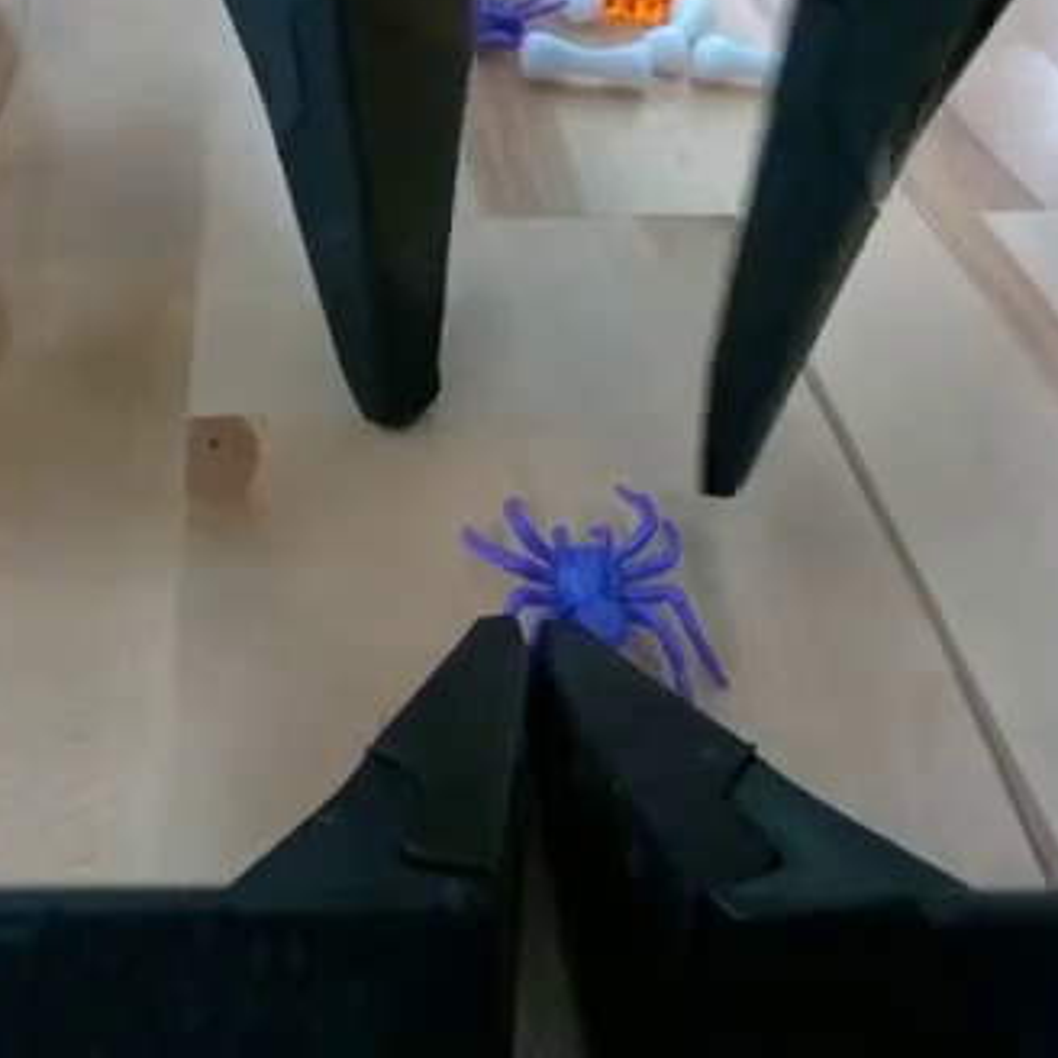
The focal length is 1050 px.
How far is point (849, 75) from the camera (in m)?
0.095
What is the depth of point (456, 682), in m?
0.090
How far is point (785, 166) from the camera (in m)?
0.100
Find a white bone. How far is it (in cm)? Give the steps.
Location: (559, 59)
Edge pixels: (520, 54), (651, 66)
Apparent size = √((651 − 520)² + (66 − 54)²) = 132 px
Physical size ≈ 2.5 cm
Distance from the camera = focal length × physical size / apparent size = 1050 × 2.5 / 132 = 19.9 cm
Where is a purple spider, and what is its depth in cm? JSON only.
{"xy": [595, 585], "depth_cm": 12.0}
